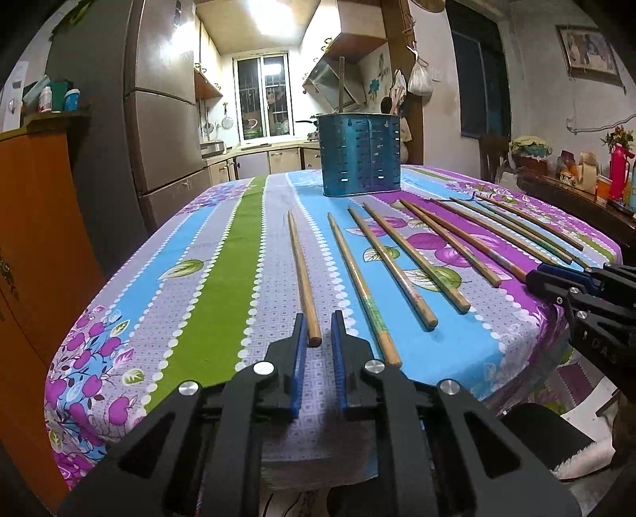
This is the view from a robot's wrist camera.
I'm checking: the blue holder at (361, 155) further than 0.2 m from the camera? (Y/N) Y.
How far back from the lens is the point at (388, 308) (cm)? The depth is 14.3 cm.
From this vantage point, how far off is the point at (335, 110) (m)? Estimated at 2.490 m.
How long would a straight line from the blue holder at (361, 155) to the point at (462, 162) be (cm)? The distance is about 156.3 cm.
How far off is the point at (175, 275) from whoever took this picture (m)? 0.200 m from the camera.
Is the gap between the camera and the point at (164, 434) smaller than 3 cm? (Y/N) N.
